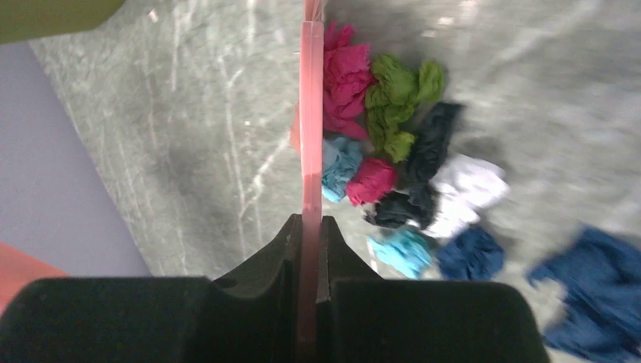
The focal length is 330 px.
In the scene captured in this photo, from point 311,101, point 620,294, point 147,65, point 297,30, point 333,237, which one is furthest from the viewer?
point 147,65

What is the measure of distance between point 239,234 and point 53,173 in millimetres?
383

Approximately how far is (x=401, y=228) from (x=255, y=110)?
0.157 meters

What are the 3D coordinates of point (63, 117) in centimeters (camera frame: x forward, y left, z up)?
(54.0, 43.7, 10.4)

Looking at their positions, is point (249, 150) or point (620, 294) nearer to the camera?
point (620, 294)

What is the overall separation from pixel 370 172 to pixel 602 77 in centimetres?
12.9

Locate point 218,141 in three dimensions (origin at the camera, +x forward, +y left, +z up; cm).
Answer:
(33.0, 10.9, 3.9)

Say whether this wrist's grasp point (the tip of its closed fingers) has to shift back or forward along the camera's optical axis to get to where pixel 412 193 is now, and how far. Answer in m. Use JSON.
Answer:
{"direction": "forward", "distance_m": 0.062}

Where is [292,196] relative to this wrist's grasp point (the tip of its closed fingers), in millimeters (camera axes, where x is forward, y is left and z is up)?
(156, 25, 4)

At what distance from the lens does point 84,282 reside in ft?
0.113

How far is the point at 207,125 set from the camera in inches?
12.99

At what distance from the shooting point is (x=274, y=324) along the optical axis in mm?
70

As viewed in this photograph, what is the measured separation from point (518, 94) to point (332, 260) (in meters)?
0.146

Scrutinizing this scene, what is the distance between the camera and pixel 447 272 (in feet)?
0.756

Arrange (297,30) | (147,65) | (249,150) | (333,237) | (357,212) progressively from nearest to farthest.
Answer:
(333,237) < (297,30) < (357,212) < (249,150) < (147,65)

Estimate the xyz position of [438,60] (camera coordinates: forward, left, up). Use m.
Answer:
(0.187, -0.064, 0.068)

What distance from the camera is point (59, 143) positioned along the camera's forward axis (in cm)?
53.7

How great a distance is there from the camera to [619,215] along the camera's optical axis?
172 millimetres

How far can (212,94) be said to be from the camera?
306 mm

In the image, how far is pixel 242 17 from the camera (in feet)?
0.819

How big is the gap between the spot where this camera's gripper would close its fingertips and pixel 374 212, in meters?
0.099

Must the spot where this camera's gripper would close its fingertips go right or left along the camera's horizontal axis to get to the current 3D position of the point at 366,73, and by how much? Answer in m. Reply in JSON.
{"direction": "right", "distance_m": 0.031}

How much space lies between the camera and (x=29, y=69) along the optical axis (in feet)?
1.650

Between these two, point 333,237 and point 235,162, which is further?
point 235,162

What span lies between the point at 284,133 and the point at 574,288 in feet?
0.737

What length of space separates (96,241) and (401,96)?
2.054 ft

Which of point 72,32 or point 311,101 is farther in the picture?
point 72,32
